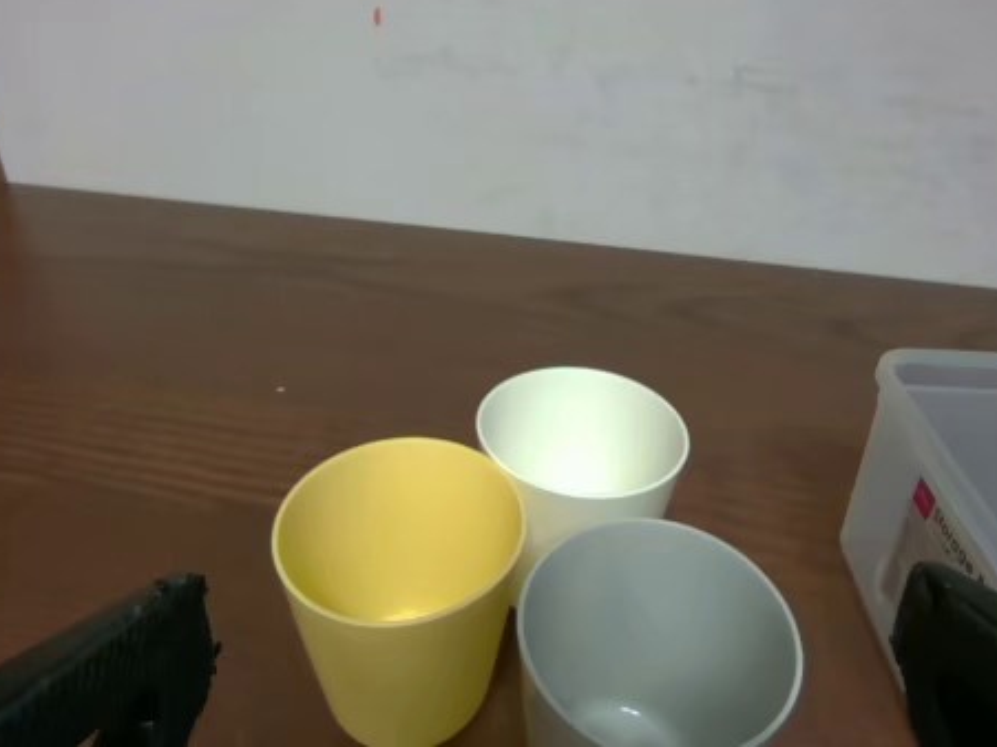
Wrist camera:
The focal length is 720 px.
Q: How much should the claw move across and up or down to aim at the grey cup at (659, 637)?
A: Right 4.0 cm, down 11.9 cm
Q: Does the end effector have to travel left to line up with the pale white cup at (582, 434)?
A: Nope
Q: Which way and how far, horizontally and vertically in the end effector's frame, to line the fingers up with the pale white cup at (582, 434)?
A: Right 1.8 cm, down 9.3 cm
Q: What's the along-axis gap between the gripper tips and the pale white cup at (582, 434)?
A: 18.6 cm
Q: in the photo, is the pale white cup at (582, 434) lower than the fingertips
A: Nope
